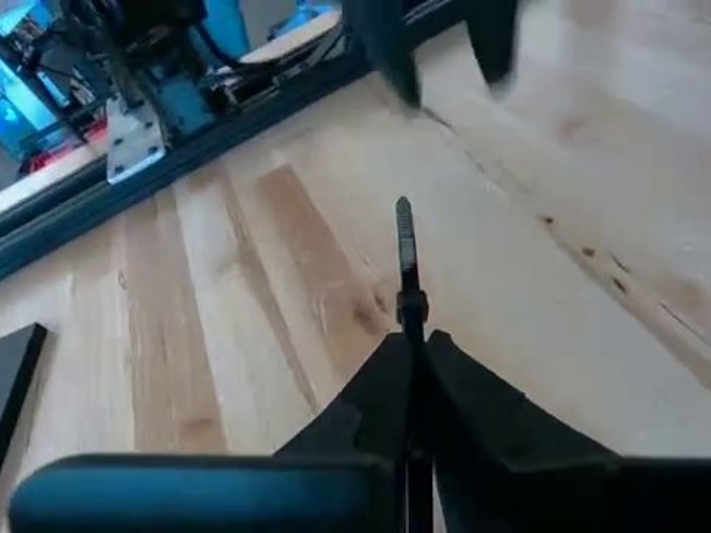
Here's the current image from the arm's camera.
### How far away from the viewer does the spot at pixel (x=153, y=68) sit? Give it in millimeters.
It's roughly 343 mm from the lens.

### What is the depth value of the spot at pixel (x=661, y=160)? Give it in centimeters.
The camera is 22.8 cm from the spot at pixel (x=661, y=160).

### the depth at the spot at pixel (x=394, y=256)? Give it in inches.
9.8 in.

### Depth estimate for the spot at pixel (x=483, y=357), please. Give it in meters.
Somewhere near 0.195 m.

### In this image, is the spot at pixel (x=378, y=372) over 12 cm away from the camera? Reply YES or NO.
NO.

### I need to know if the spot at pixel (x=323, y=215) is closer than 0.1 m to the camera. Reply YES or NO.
NO.

